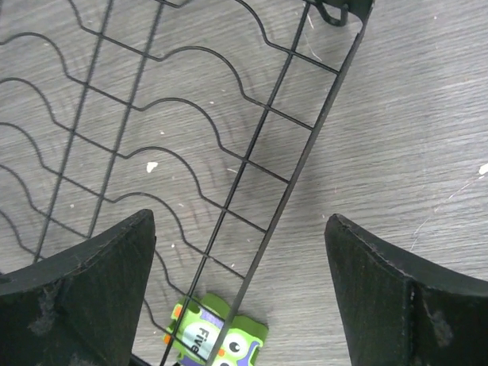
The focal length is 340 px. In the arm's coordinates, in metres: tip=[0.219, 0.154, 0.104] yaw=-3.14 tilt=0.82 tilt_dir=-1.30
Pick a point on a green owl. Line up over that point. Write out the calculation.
Green owl: pixel (200, 324)
Spot straight below the gripper: (279, 193)
Offset right in the picture ≈ -0.053 m
Offset up in the picture ≈ -0.096 m
Picture right, in the arm's axes = (cos(yaw), sin(yaw)) = (cos(-3.14), sin(-3.14)) = (-1.000, -0.002)
Picture up, in the arm's axes = (-sin(yaw), cos(yaw)) = (0.002, -1.000)
Move = offset right * picture right + offset up * picture up = -0.053 * (-1.000, -0.002) + (-0.096) * (0.002, -1.000) = (0.053, 0.096) m
Goal = tip + move = (0.219, 0.154) + (0.053, 0.096) = (0.272, 0.250) m
Length of the move = sqrt(0.053^2 + 0.096^2) = 0.110 m
Already lined up (within 0.02 m)? 0.110 >= 0.02, so no
